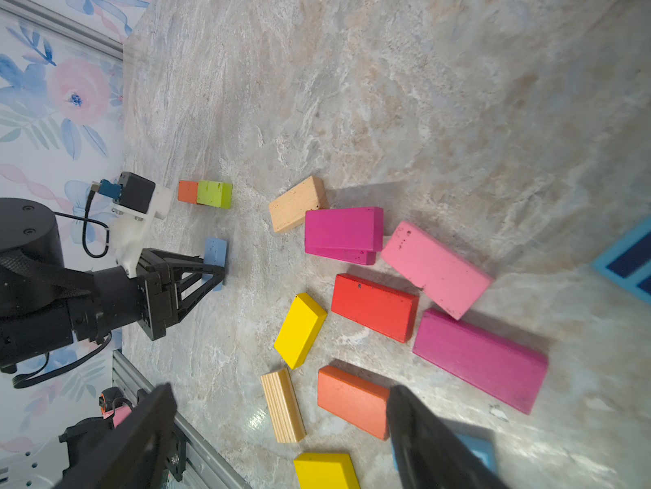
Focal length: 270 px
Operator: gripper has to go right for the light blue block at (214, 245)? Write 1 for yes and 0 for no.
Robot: 0
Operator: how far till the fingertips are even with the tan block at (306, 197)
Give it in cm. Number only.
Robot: 17.5
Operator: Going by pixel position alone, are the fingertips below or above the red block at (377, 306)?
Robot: below
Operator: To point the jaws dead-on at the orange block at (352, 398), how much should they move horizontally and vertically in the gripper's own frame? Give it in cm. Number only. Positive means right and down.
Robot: 5.1, 10.8
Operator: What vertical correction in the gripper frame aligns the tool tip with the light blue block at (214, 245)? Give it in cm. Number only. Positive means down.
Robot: 7.2
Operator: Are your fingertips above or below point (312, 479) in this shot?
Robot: above
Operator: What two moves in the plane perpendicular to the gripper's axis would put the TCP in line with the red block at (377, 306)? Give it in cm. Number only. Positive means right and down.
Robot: 6.5, 3.9
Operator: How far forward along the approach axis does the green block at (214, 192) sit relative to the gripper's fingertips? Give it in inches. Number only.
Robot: 10.9
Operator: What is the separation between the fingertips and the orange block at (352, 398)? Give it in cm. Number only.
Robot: 14.3
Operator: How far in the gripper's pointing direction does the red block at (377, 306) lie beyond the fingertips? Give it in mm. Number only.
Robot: 98
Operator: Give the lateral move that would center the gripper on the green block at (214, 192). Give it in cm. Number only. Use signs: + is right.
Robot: -9.4
